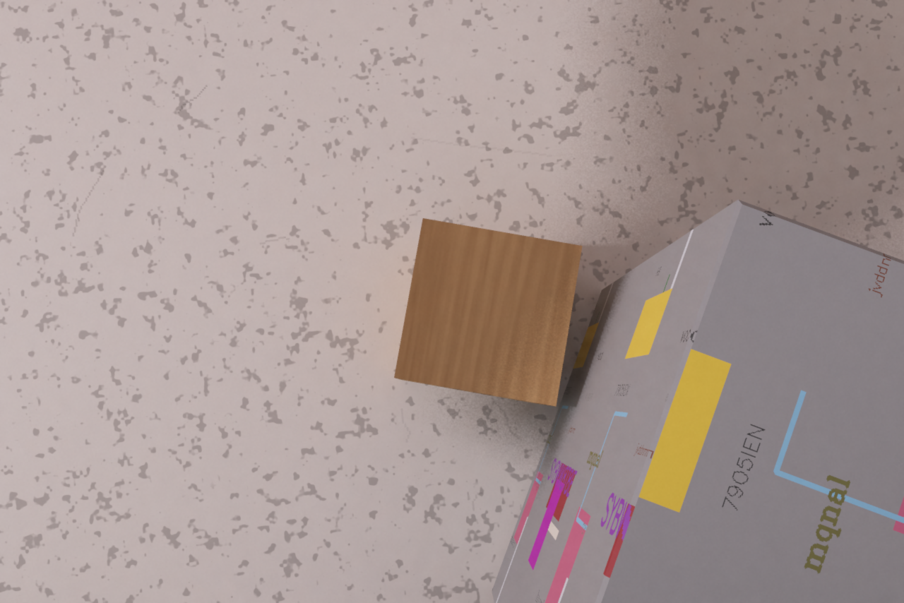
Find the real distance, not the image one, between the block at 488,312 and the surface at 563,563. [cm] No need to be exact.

9

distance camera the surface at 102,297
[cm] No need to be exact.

32

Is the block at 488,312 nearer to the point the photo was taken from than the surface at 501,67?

yep

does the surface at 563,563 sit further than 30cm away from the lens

nope

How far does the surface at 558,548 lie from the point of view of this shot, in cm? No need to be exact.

22

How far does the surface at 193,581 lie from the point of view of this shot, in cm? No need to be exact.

31

